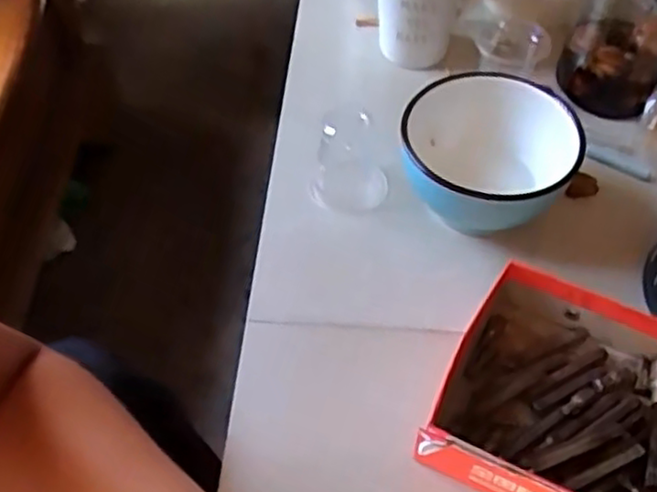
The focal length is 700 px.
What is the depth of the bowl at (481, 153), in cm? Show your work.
Opposite edges: (401, 152), (585, 152)
Real size ≈ 15.0 cm
Size in pixels = 585 − 401 = 184 px
Depth = focal length × real size / size in pixels = 700 × 15.0 / 184 = 57.1 cm
